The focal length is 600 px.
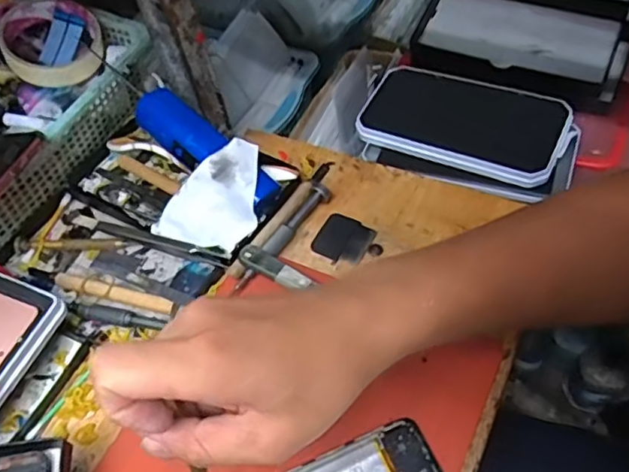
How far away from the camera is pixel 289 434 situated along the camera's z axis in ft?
0.88

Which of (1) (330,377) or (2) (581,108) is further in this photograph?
(2) (581,108)

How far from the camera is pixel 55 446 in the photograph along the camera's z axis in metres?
0.35

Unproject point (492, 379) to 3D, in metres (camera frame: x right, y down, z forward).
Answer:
(0.114, 0.092, 0.384)

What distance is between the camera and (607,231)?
0.30 meters

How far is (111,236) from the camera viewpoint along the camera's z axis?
47.9cm

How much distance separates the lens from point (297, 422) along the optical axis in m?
0.27

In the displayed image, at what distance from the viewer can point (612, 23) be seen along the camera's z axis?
1.806 ft

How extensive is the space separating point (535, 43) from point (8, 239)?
488 mm

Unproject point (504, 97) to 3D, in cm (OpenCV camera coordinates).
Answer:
(17.1, -12.4, 53.8)

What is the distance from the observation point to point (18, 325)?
0.40m

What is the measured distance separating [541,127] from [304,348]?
1.160 ft

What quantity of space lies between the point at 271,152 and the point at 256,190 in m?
0.09

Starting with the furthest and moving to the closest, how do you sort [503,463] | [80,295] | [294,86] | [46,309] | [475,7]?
[294,86] > [475,7] > [503,463] > [80,295] > [46,309]

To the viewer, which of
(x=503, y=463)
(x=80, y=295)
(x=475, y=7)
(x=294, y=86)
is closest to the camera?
(x=80, y=295)

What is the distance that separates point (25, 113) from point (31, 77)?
0.115 feet

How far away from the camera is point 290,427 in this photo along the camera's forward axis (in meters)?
0.27

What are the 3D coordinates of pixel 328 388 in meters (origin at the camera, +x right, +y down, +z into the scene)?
(0.006, 0.069, 0.273)

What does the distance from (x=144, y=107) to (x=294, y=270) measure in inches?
7.15

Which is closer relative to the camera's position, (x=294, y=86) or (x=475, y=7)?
(x=475, y=7)

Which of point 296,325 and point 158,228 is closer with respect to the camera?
point 296,325

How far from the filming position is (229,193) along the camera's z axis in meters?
0.46

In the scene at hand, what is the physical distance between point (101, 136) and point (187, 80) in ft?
0.34
